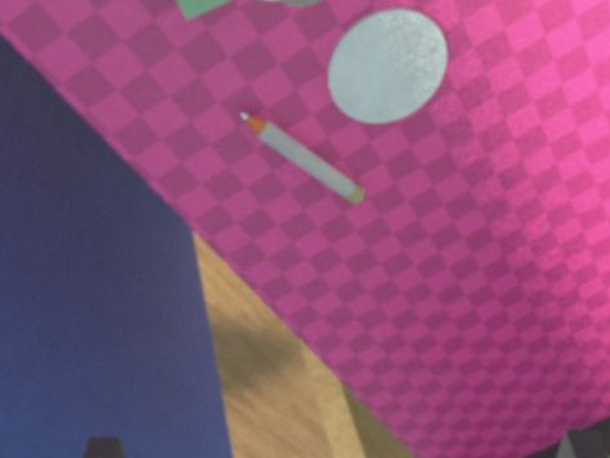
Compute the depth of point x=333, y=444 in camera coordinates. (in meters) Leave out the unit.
1.786
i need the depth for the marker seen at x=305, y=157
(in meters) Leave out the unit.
0.565
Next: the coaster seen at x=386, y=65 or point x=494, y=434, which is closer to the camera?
coaster seen at x=386, y=65
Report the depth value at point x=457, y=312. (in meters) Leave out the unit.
0.750
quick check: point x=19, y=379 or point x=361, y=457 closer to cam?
point x=19, y=379
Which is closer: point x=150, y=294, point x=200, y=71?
point x=200, y=71
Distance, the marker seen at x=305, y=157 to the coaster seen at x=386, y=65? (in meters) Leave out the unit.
0.092
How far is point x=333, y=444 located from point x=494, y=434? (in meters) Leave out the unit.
0.920
